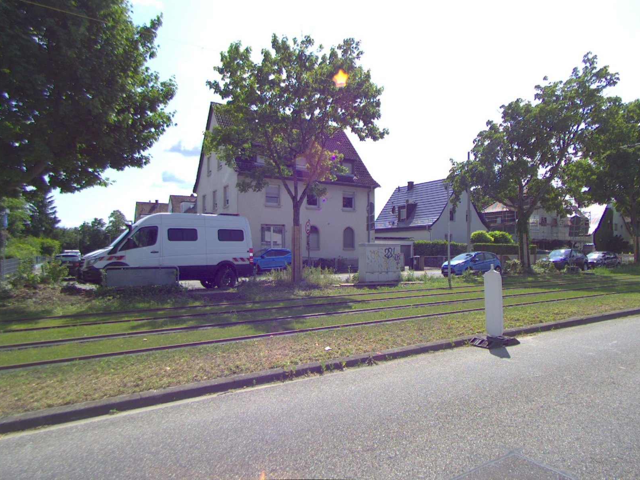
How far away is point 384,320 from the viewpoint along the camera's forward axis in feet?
28.7

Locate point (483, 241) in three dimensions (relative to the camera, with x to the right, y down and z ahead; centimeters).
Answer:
(1460, 10, 3551)

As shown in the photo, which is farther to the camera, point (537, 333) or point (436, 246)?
point (436, 246)

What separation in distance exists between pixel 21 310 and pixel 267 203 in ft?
61.8

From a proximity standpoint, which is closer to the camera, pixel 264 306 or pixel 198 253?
pixel 264 306

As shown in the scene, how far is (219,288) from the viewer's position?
13953 millimetres

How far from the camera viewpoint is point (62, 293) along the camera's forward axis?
12.1m

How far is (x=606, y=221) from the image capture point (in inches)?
2404

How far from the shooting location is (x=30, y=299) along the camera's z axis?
1112 centimetres

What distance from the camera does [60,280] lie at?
12.5m

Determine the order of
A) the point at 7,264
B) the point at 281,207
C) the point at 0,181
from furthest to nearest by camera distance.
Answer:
1. the point at 281,207
2. the point at 7,264
3. the point at 0,181

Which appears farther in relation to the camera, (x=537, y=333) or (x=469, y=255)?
(x=469, y=255)

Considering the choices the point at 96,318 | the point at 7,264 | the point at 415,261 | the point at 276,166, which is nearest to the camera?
the point at 96,318

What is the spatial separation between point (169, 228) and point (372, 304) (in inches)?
292

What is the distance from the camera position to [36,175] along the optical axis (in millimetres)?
11584

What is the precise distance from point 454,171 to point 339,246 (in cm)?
994

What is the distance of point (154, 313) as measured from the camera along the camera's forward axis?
34.1ft

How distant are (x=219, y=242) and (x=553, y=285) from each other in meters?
13.4

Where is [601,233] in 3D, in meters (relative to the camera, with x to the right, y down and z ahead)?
(41.82, -0.92, 59.56)

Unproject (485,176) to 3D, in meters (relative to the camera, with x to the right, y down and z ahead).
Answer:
(9.21, -3.39, 22.13)

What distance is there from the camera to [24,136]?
10.3m

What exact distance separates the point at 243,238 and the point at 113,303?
536 cm

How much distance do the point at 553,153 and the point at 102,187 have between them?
2540cm
